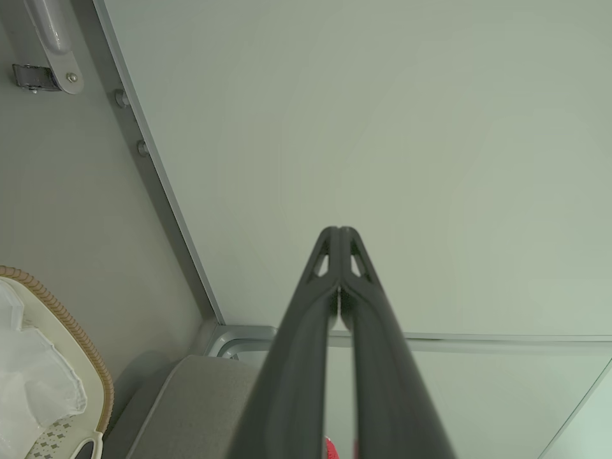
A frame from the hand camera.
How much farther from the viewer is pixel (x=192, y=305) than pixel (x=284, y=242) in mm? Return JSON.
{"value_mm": 177}
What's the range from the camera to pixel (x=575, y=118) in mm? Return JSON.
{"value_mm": 468}
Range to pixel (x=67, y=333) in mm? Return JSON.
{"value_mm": 404}
